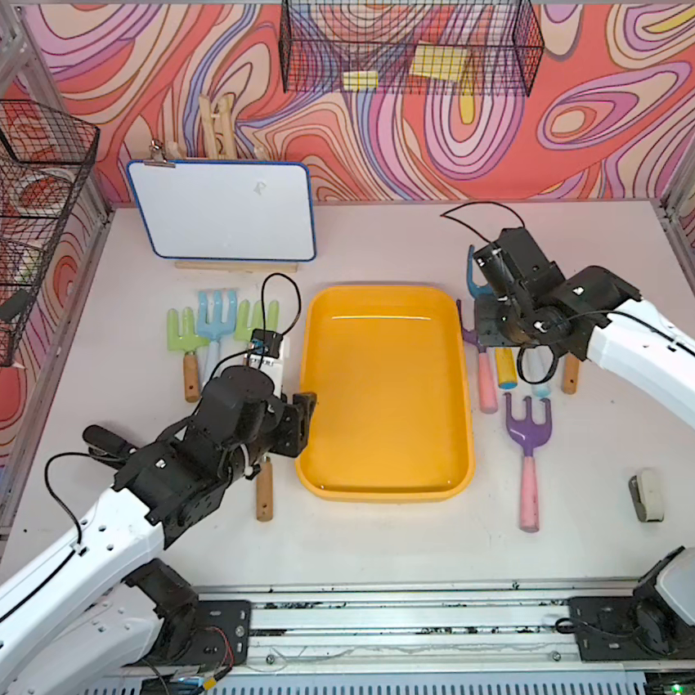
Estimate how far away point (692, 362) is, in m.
0.501
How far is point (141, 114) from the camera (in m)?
1.103
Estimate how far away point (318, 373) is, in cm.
99.2
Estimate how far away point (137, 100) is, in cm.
108.2
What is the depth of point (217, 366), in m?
0.587
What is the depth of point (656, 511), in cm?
82.3
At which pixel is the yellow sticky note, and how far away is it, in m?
(432, 61), 0.910 m
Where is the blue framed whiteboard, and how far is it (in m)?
(256, 212), 0.994 m
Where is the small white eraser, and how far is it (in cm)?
(647, 499), 82.7 cm
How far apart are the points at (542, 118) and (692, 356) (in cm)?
71.2
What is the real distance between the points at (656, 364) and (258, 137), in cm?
84.3
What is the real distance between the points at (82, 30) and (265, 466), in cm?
75.0
